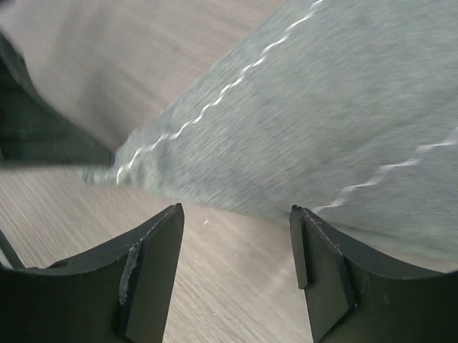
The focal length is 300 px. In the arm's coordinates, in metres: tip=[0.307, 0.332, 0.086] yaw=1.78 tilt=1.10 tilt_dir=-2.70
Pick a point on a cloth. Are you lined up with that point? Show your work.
Cloth: at (350, 84)
Going straight down, the gripper lands at: (275, 221)
Error right in the picture ~ 0.055 m
Error up in the picture ~ 0.091 m
Picture right, in the arm's axes = (cos(yaw), sin(yaw)) = (cos(1.78), sin(1.78)) = (-0.208, 0.978)
Picture up, in the arm's axes = (-sin(yaw), cos(yaw)) = (-0.978, -0.208)
Move = error right * picture right + error up * picture up = 0.055 * (-0.208, 0.978) + 0.091 * (-0.978, -0.208) = (-0.100, 0.035) m
Target = tip + move = (0.307, 0.332) + (-0.100, 0.035) = (0.207, 0.367) m
Distance to move = sqrt((-0.100)**2 + 0.035**2) = 0.106 m
Lined up (within 0.02 m)? 0.106 >= 0.02, so no
